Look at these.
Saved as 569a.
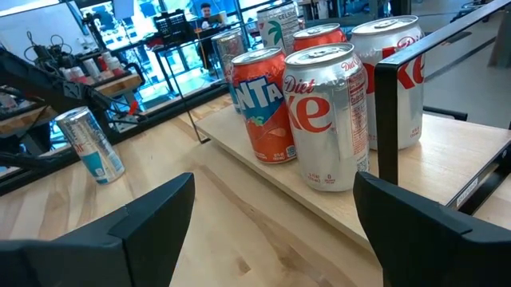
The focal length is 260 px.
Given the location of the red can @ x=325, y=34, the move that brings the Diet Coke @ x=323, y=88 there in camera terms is 2.3 centimetres to the right, 7.2 centimetres up and 8.0 centimetres forward.
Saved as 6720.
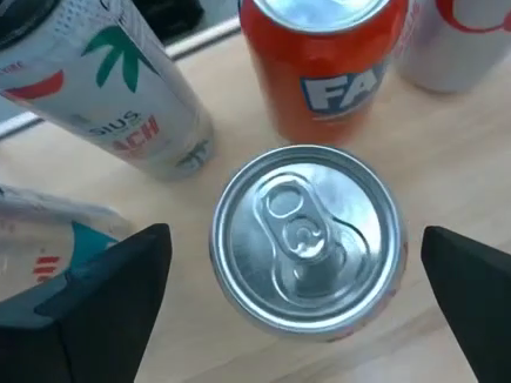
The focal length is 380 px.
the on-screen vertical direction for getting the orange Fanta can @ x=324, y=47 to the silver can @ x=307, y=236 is down
